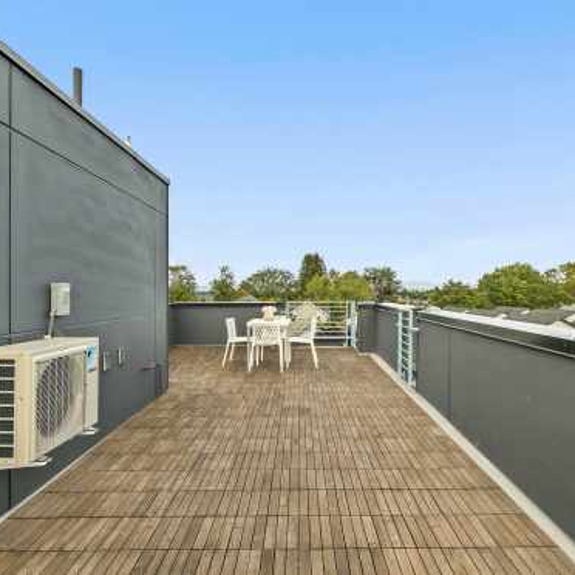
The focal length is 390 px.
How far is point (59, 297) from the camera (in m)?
2.387
